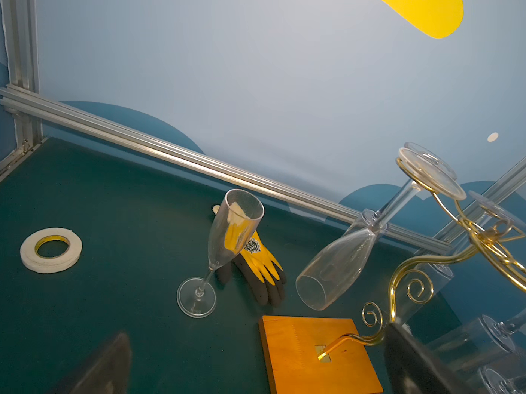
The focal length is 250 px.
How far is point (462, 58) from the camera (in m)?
0.53
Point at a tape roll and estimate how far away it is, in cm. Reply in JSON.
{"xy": [46, 265], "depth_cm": 35.7}
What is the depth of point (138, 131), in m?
0.55
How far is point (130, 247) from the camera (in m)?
0.44
